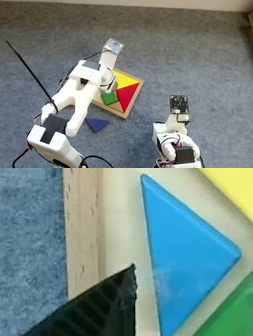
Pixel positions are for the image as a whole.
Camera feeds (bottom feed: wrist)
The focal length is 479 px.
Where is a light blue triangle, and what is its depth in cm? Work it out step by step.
Location: (182, 252)
Opposite edges: (150, 259), (238, 248)
Size in pixels = sqrt((238 - 150)^2 + (259 - 248)^2) = 89 px
True size: about 2.4 cm
Depth = focal length * true size / size in pixels = 479 * 2.4 / 89 = 12.9 cm
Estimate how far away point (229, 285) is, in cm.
13.9
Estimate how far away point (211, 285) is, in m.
0.134
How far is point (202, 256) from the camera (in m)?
0.133
